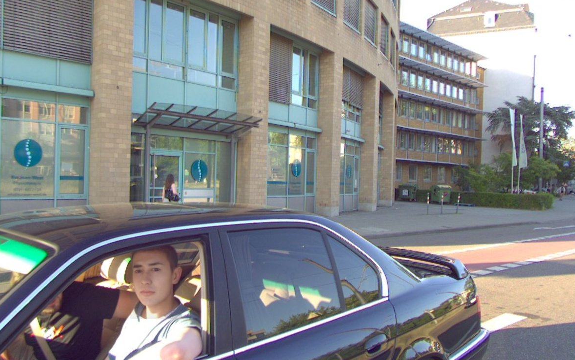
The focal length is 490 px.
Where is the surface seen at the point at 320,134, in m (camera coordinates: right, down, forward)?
(1.37, -1.87, 21.36)

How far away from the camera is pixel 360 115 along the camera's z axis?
26235 mm

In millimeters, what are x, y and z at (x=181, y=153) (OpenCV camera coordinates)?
(-3353, -804, 15176)

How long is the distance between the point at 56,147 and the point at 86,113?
1233 mm

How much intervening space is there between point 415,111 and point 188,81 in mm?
39971

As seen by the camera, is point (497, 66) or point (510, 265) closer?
point (510, 265)

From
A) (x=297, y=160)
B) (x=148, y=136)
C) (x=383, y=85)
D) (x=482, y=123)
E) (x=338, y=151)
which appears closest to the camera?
(x=148, y=136)

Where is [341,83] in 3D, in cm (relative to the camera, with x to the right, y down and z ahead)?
(231, -401, 2167)

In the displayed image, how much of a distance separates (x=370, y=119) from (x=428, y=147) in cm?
2990

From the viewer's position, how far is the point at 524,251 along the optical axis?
41.2 feet

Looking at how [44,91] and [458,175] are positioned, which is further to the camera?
[458,175]

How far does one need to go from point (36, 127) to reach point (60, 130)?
593 mm

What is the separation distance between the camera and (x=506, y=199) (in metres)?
36.3

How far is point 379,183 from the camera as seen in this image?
3130 cm

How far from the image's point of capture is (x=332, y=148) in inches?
831

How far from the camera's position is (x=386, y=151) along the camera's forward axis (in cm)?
3124

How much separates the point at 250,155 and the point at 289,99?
3.84 meters

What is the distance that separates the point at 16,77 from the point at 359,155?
1800 cm

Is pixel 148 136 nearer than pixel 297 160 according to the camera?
Yes

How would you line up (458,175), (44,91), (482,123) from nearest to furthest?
1. (44,91)
2. (458,175)
3. (482,123)

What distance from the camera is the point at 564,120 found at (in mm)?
54983

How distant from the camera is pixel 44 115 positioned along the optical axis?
48.3ft

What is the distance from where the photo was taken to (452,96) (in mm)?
56860
